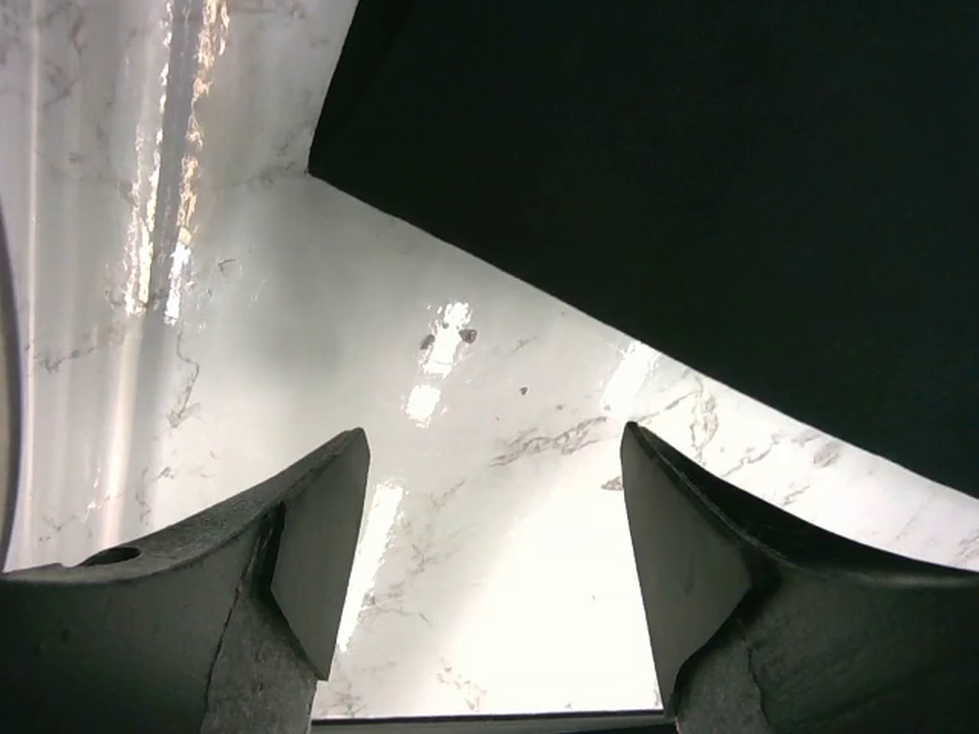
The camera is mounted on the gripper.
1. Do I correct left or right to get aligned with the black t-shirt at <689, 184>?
Right
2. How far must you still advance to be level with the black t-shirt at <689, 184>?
6.5 cm
